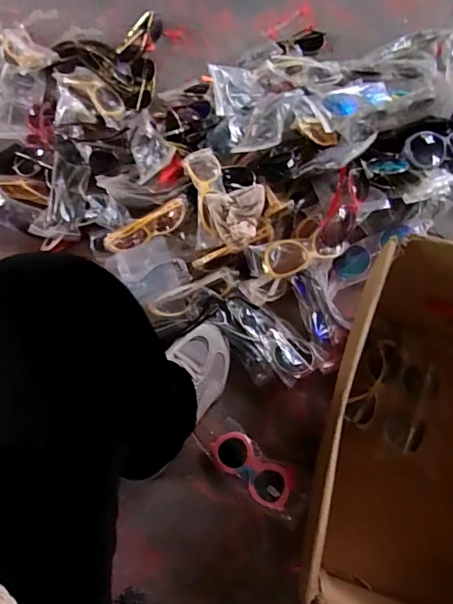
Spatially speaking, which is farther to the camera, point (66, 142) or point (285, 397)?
point (66, 142)

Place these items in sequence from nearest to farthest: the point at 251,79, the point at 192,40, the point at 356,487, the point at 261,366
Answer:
the point at 356,487 → the point at 261,366 → the point at 251,79 → the point at 192,40

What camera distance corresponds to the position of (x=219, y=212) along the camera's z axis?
2.300 feet

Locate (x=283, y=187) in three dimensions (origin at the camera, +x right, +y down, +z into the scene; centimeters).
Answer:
(10.1, -20.3, 80.9)

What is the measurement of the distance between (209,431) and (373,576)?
0.29 meters

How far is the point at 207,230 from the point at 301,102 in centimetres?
27.8

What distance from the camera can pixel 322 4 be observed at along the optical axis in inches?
43.19

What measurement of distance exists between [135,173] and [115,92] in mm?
248

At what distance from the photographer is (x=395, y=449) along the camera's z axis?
2.055ft

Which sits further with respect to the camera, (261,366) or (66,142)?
(66,142)

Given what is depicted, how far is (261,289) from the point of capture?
0.71 meters

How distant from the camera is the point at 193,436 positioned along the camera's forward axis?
670 millimetres

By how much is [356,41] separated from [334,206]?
2.082 ft

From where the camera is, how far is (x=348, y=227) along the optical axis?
72.6 cm

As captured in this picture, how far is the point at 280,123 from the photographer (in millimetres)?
760

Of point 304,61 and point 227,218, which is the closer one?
point 227,218

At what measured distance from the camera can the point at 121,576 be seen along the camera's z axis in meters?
0.61

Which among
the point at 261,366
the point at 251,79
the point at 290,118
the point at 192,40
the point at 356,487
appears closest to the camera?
the point at 356,487

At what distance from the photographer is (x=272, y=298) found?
0.73 metres

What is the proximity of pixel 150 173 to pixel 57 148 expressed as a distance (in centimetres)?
20.5

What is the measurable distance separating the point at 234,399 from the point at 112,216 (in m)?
0.35

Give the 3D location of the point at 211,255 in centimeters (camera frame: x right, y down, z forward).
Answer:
(-2.4, -7.5, 74.2)

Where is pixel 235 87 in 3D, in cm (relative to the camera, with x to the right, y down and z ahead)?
(1.7, -38.7, 83.1)
